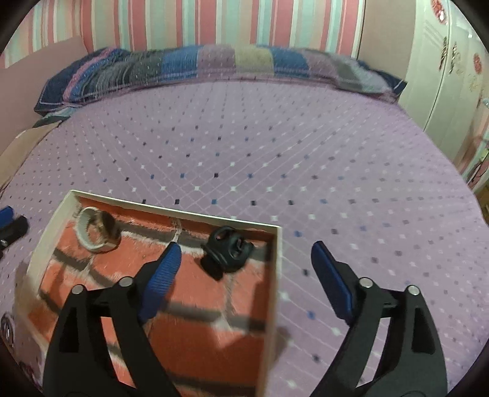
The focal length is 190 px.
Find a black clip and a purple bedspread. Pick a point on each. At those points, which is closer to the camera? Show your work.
Black clip: pixel (226, 248), depth ≈ 17.3 cm
Purple bedspread: pixel (336, 167), depth ≈ 31.8 cm
Depths: 17.3 < 31.8
Closer to the camera: black clip
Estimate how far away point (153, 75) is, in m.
0.64
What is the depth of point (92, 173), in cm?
29.3
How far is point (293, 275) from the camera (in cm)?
19.2
